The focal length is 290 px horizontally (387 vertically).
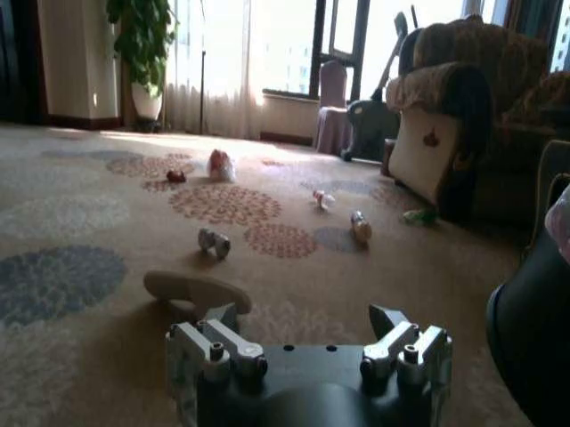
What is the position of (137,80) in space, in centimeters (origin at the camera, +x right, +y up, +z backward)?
(-163.3, 110.8, -311.7)

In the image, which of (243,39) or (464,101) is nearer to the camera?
(464,101)

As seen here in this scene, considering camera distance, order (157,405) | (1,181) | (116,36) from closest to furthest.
(157,405), (1,181), (116,36)

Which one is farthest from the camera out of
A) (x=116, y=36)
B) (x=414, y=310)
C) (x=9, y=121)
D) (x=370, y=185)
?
(x=116, y=36)

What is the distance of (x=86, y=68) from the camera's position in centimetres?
292.1

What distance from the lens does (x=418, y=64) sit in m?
2.088

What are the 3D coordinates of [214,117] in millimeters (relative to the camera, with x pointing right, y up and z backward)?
(-1008, 1009, -3927)

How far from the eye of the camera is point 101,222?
110.3cm

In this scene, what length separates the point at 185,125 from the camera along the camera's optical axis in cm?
395.9

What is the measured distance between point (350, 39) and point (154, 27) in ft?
8.150

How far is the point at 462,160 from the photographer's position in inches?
62.93

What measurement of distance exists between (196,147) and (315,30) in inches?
86.51

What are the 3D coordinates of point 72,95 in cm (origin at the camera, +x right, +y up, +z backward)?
(-222.8, 93.9, -296.7)

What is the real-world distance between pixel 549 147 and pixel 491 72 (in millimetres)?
1060

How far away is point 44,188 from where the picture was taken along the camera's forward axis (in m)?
1.369

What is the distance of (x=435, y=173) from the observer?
5.663 ft

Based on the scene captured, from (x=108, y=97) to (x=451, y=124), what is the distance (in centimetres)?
346.1

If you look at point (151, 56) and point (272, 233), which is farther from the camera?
point (151, 56)

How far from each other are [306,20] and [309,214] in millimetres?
3198

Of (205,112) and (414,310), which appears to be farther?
(205,112)

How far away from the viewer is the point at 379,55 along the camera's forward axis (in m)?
4.030

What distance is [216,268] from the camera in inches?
35.87

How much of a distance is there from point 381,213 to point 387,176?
43.85 inches
